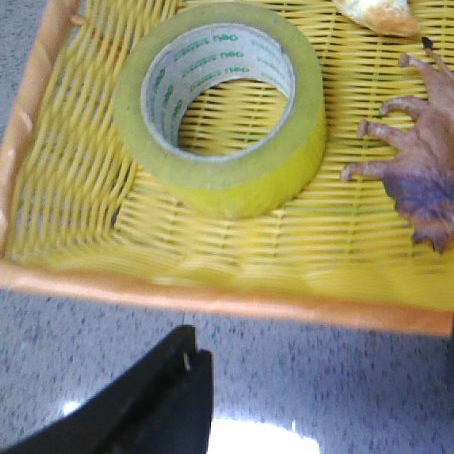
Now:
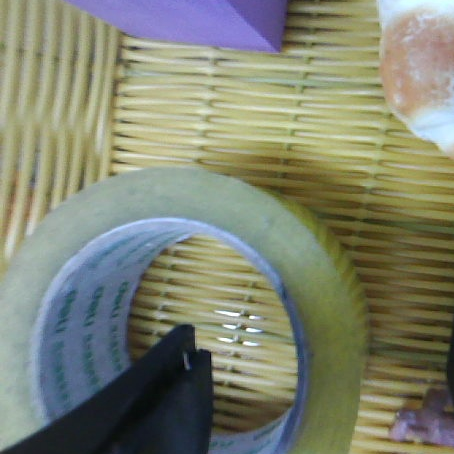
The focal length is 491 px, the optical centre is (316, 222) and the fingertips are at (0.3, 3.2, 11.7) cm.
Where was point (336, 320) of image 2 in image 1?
[309, 62]
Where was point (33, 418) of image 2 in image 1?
[142, 121]
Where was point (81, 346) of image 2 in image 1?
[161, 111]
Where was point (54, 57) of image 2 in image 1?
out of view
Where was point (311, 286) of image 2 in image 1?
[296, 47]
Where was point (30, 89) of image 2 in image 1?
out of view
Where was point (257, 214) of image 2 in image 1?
[268, 18]
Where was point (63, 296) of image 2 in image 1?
[159, 68]
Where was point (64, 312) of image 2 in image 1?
[157, 81]
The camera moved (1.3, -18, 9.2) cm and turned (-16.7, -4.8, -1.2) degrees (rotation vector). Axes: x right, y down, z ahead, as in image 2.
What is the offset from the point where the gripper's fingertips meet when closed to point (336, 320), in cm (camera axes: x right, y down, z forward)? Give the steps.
Match in image 1: (309, 62)
Lens distortion: small
With the camera's turn undone = (309, 62) rotated by (16.7, 4.8, 1.2) degrees = (358, -119)
Parallax in y = -119 - 320 = -439 px
Pixels from centre = -119 - 222 = -341 px
Depth = (focal length * move down - pixels from centre * move ahead) / parallax = (491 * (-18) - (-341) * 9.2) / (-439) = (-8838 - (-3137.2)) / (-439) = -5700.8 / (-439) = 13.0 cm
Right of the camera = (x - centre x) * depth / focal length = (336 - 316) * 13.0 / 491 = 0.5 cm
Down from the camera = (y - centre y) * depth / focal length = (320 - 222) * 13.0 / 491 = 2.6 cm
From the fingertips = (right, down, depth) - fingertips = (0.5, 2.6, 13.0) - (0.3, 3.2, 11.7) = (0.2, -0.6, 1.3) cm
Between the fingers? maybe
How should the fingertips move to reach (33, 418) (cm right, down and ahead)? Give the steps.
Match in image 1: (142, 121)
Lens distortion: small
With the camera's turn undone = (142, 121) rotated by (16.7, 4.8, 1.2) degrees = (175, -41)
Parallax in y = -41 - 418 = -459 px
Pixels from centre = -41 - 222 = -263 px
Depth = (focal length * move down - pixels from centre * move ahead) / parallax = (491 * (-18) - (-263) * 9.2) / (-459) = (-8838 - (-2419.6)) / (-459) = -6418.4 / (-459) = 14.0 cm
Right of the camera = (x - centre x) * depth / focal length = (33 - 316) * 14.0 / 491 = -8.1 cm
Down from the camera = (y - centre y) * depth / focal length = (418 - 222) * 14.0 / 491 = 5.6 cm
From the fingertips = (right, down, depth) - fingertips = (-8.1, 5.6, 14.0) - (0.3, 3.2, 11.7) = (-8.4, 2.4, 2.3) cm
Between the fingers? no
